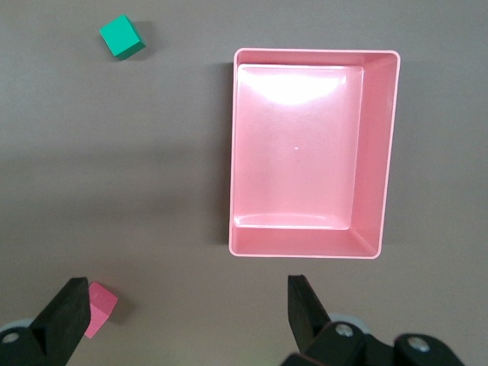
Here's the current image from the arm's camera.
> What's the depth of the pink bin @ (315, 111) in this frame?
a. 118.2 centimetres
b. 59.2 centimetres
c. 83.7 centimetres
b. 59.2 centimetres
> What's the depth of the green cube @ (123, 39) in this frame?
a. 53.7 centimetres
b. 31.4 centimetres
a. 53.7 centimetres
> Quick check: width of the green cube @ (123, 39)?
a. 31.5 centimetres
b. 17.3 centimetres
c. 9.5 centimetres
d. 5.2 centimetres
d. 5.2 centimetres
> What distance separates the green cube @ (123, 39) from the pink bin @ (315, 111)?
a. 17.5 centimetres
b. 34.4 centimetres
b. 34.4 centimetres
